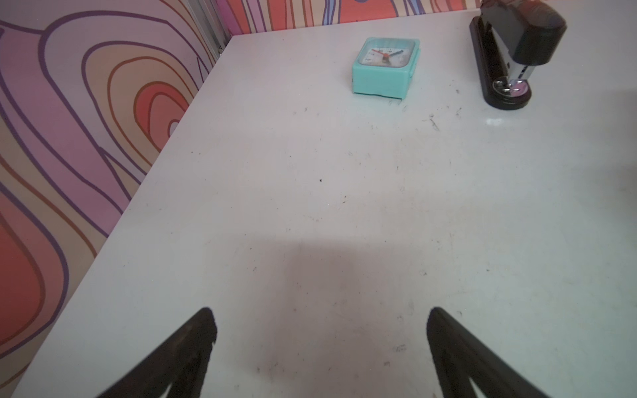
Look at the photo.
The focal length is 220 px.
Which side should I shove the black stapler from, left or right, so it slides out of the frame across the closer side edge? left
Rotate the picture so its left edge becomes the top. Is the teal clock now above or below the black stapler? above
